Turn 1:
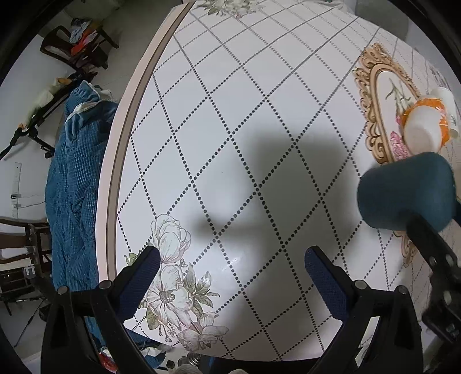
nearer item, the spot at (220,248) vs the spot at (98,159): the spot at (220,248)
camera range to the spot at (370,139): 0.157 metres
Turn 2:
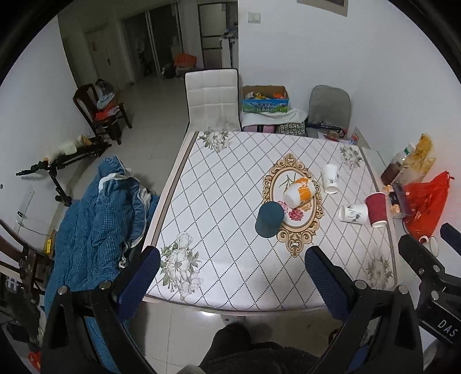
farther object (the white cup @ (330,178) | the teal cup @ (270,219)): the white cup
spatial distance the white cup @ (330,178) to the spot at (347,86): 1.136 metres
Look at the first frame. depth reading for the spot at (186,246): 0.178 metres
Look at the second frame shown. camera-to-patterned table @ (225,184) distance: 0.597 metres
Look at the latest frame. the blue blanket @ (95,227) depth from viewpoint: 0.746 metres
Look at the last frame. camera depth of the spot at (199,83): 1.089 metres
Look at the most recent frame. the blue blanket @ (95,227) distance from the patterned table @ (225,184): 0.773 metres
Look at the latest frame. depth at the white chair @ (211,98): 1.188 metres
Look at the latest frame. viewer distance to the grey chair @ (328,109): 1.168 metres
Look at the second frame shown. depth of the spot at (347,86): 1.006 metres
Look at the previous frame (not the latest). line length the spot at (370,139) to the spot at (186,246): 0.248 metres
